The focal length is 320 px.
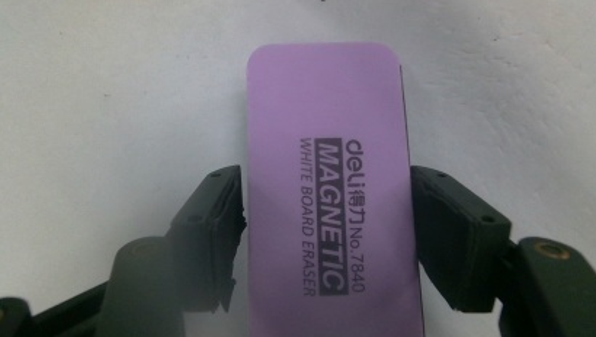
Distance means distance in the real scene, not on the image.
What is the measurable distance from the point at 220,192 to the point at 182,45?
8.2cm

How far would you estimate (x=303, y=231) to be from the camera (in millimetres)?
81

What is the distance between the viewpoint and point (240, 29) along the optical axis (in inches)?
5.26

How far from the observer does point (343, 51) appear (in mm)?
88

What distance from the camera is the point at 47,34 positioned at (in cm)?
13.0

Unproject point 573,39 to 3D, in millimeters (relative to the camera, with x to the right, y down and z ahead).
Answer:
(121, -56, 139)

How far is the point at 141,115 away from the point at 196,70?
0.094 feet

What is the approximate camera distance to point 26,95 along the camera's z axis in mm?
126

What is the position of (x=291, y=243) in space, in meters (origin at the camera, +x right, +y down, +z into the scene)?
(-0.002, 0.019, 0.080)

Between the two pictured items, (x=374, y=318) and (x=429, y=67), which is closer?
(x=374, y=318)

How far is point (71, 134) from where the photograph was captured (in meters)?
0.12

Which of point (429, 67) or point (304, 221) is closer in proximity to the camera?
point (304, 221)

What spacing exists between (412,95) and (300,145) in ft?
0.23

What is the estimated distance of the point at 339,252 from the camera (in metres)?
0.08

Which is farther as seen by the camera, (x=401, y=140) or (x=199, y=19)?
(x=199, y=19)

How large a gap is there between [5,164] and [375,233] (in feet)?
0.47

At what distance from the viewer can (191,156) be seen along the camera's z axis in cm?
12.5

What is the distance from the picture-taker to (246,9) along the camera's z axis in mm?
135

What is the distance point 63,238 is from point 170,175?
0.05 meters

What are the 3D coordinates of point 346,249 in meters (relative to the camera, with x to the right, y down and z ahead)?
(0.012, 0.020, 0.080)

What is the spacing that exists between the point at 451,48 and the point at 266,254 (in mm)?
118
